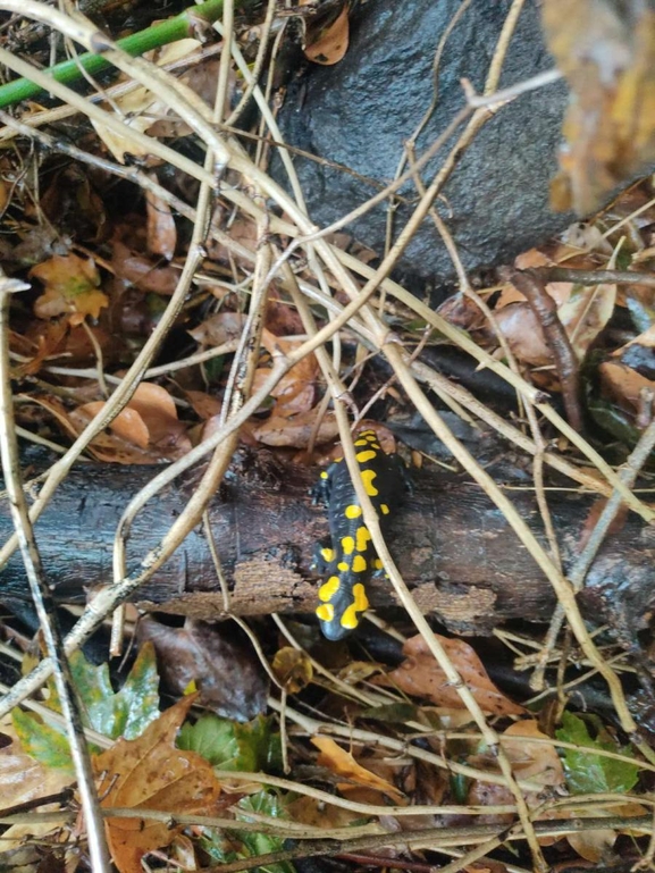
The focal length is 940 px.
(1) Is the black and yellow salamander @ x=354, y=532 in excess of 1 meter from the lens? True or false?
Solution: false
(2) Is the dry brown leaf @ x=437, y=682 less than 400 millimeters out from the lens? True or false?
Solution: false
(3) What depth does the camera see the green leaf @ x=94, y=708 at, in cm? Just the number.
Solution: 57.7
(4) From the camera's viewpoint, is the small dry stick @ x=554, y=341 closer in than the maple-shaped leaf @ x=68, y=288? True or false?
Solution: true
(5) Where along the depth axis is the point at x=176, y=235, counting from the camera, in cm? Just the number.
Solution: 69.8
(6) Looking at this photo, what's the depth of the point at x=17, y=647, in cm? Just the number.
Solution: 63.6
